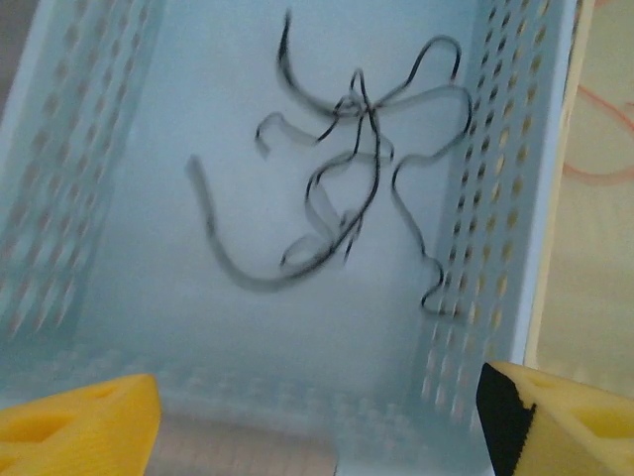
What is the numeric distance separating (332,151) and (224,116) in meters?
0.067

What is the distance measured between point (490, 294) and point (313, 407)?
9.9 cm

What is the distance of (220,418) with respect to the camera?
0.512ft

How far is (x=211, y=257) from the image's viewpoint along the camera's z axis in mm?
221

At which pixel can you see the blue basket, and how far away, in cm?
(90, 149), 18.8 cm

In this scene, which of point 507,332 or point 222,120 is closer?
point 507,332

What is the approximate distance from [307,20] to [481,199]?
150 mm

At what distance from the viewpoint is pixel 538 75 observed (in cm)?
17.8

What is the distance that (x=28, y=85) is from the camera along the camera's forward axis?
0.140 meters

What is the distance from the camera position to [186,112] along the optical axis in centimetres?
22.6

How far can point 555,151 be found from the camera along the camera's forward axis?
0.161m

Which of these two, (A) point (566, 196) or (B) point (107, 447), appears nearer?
(B) point (107, 447)

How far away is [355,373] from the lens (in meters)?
0.224

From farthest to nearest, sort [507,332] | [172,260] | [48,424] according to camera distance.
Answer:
[172,260], [507,332], [48,424]

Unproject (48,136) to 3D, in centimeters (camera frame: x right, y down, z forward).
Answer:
(-10.7, -4.1, 15.6)

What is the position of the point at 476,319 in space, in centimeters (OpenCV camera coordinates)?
(7.6, 3.7, 18.0)

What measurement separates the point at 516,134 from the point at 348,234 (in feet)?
0.330

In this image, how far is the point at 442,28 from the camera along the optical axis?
0.246 meters
